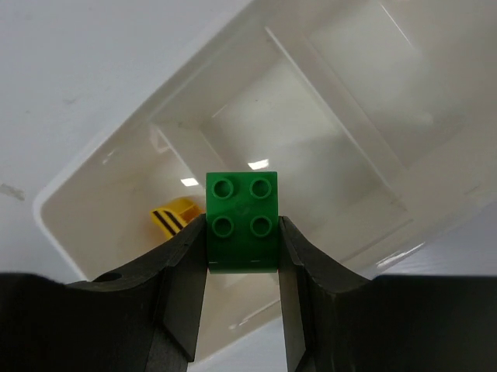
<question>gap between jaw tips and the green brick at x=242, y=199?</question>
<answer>0.022 meters.</answer>
